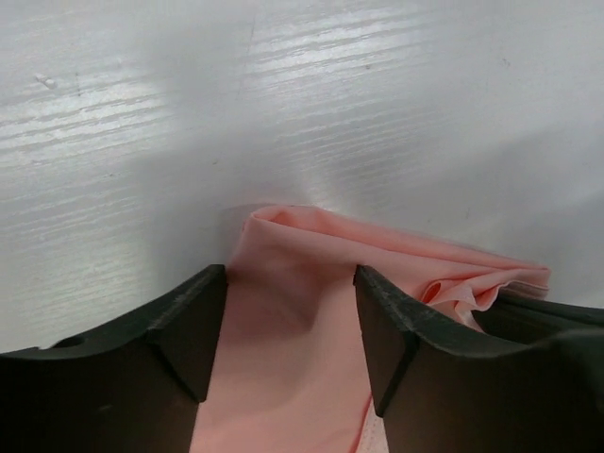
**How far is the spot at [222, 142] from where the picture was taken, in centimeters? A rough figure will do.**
14

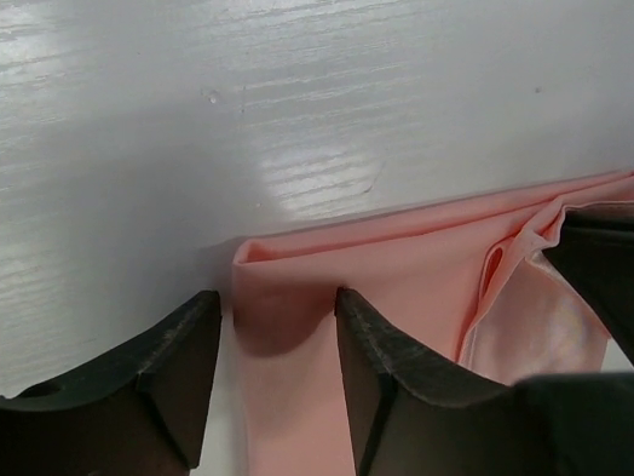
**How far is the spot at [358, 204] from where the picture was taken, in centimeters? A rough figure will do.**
16

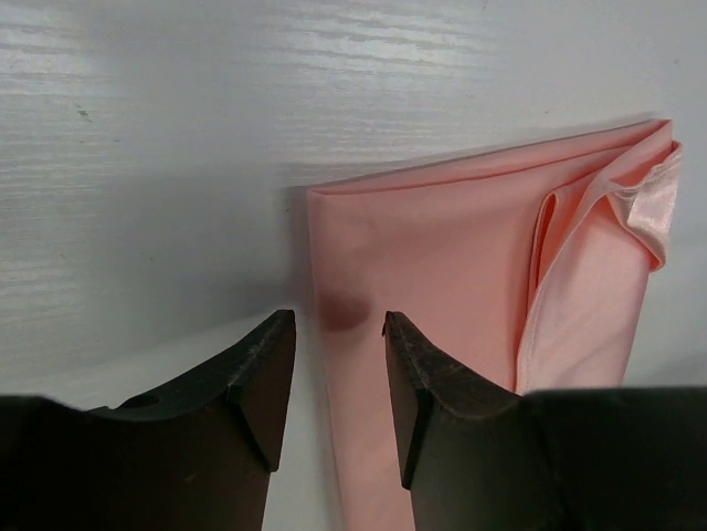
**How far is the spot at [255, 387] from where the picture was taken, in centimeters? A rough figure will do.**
9

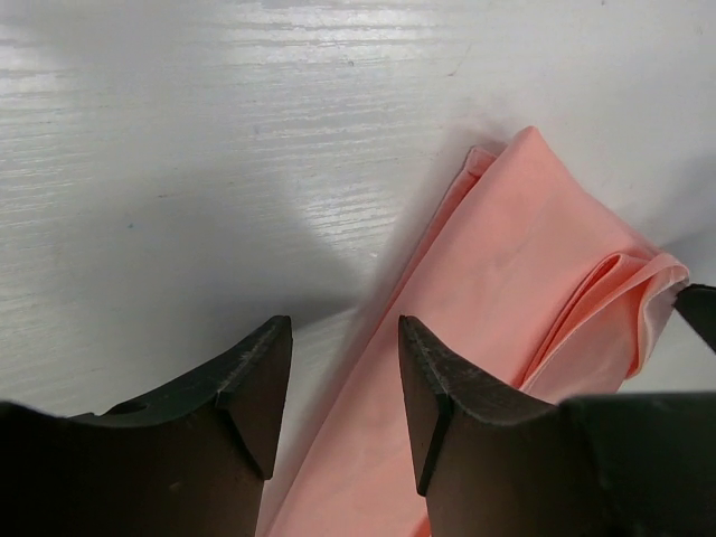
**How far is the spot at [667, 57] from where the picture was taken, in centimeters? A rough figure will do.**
18

